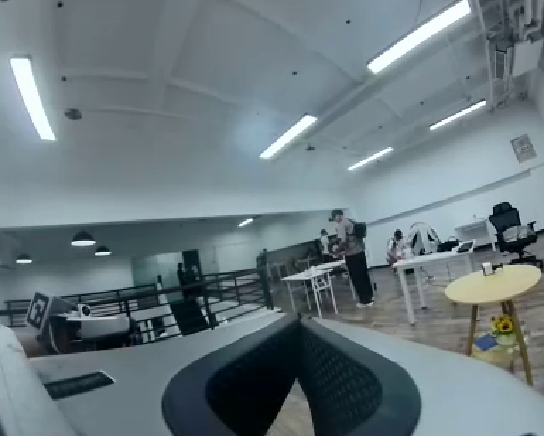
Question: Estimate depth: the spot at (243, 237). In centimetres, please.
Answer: 875.9

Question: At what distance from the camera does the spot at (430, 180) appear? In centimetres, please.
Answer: 473.9

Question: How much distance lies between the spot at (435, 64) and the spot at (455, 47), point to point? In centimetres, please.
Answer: 56.7

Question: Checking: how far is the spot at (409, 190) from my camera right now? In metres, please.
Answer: 5.224

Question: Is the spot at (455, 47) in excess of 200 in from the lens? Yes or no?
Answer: No.

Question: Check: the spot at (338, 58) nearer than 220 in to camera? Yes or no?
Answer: Yes.

